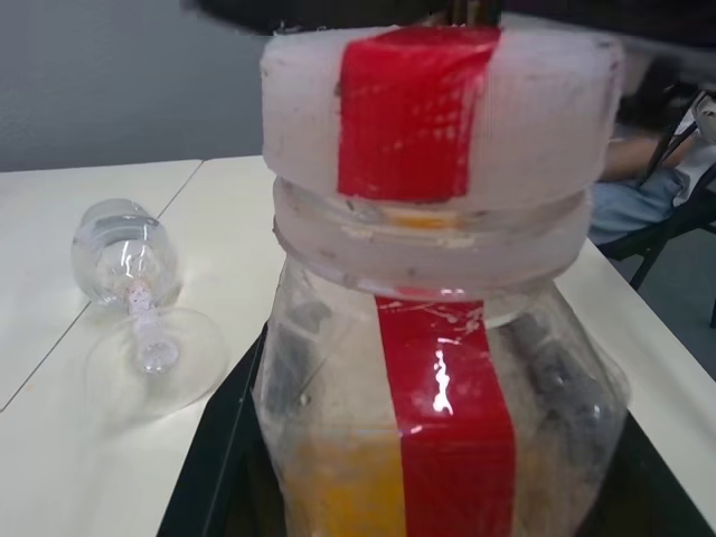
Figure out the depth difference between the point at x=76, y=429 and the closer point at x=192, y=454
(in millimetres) 183 mm.
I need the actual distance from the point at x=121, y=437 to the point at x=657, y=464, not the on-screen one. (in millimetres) 253 mm.
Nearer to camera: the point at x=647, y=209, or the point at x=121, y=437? The point at x=121, y=437.
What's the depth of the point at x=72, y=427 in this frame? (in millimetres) 245 mm.
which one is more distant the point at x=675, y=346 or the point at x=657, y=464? The point at x=675, y=346.
